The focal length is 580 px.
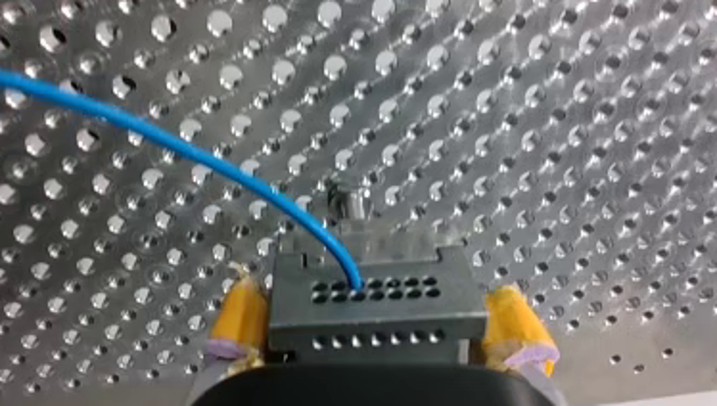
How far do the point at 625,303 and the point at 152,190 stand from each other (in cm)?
24.1

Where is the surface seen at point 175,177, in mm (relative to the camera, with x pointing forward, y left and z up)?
(244, 77, 11)

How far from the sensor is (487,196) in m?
0.260

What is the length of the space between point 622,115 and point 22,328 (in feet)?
0.954

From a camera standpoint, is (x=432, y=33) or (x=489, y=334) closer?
(x=489, y=334)

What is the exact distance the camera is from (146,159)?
0.239m

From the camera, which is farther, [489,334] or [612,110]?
[612,110]

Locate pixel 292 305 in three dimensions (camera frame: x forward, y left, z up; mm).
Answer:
(113, 13, -20)

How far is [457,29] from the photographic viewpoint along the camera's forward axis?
0.222 metres

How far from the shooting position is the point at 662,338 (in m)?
0.314

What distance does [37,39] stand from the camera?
0.213 m

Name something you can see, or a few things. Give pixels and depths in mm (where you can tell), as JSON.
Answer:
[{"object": "dark connector block", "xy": [376, 311], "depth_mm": 111}, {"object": "blue cable", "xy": [154, 133]}]

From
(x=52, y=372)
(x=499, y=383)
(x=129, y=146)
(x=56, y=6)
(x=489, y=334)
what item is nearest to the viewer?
(x=499, y=383)

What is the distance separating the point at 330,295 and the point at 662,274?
0.238 m

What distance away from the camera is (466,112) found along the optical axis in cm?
23.9

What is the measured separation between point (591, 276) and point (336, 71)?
165mm

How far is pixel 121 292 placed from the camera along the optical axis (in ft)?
0.890

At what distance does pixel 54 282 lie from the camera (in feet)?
0.872
